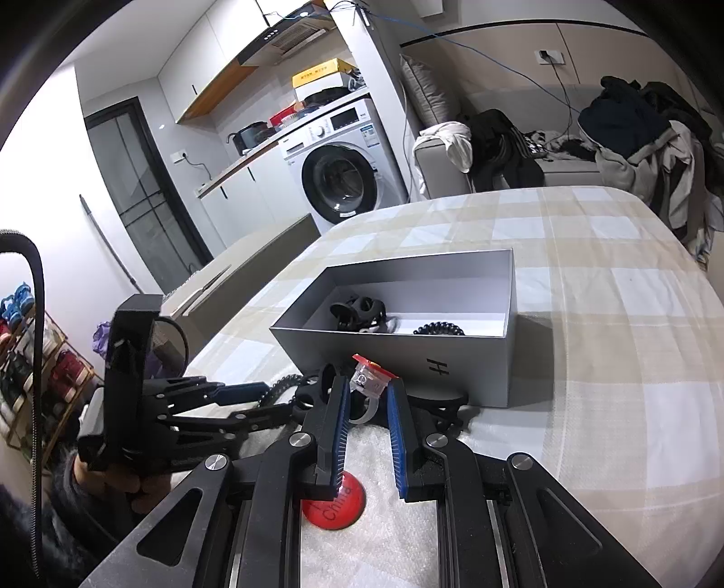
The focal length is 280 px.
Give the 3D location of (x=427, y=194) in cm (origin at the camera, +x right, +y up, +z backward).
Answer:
(24.7, 50.7, -109.6)

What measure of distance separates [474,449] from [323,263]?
400mm

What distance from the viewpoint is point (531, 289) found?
23.6 cm

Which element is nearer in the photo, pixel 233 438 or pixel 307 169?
pixel 233 438

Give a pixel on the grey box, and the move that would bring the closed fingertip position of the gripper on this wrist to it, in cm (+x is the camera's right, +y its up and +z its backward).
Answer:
[457, 362], offset (4.8, 0.9, -2.0)

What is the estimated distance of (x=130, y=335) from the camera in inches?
4.54

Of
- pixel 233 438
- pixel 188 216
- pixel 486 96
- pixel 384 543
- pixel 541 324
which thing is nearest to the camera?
pixel 384 543

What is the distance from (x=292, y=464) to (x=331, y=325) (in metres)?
0.213

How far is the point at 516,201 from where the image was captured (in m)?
0.415

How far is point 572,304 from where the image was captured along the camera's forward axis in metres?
0.199

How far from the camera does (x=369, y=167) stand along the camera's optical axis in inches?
47.04

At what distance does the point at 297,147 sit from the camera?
50.92 inches

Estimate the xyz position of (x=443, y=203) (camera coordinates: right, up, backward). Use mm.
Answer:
(149, 223, -520)

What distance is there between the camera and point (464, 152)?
0.875 metres

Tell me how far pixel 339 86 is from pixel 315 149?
1.271ft

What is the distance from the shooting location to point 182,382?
0.220 metres

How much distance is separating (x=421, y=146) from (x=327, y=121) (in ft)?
1.833

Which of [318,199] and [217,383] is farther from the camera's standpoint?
[318,199]

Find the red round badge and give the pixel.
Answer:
(333, 505)
